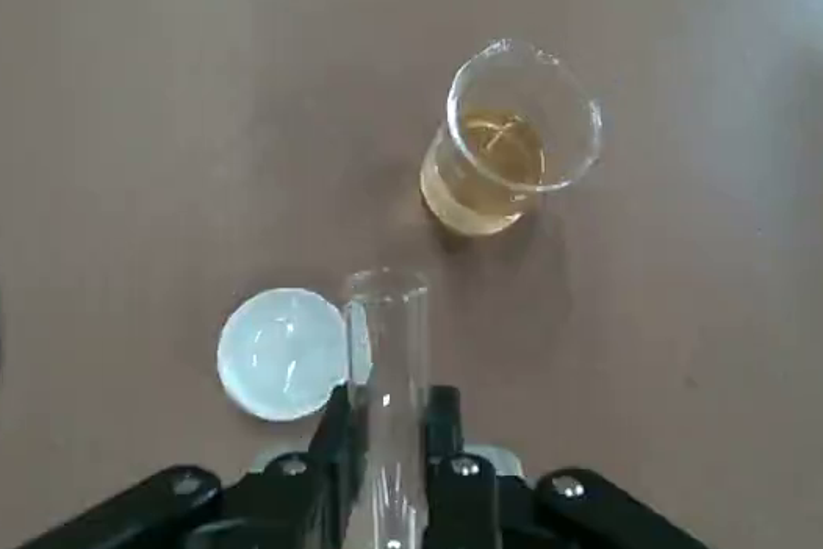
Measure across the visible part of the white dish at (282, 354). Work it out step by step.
Actual size ≈ 6.7 cm
Edge pixels: (281, 288), (281, 421)
Size in pixels = 421 - 288 = 133 px
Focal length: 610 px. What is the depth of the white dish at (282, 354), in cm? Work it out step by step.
Depth = focal length × actual size / size in pixels = 610 × 6.7 / 133 = 30.7 cm
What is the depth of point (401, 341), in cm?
15.8
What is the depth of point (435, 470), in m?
0.110
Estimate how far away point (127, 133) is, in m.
0.349
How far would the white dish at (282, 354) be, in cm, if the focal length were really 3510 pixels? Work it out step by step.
Depth = focal length × actual size / size in pixels = 3510 × 6.7 / 133 = 176.8 cm
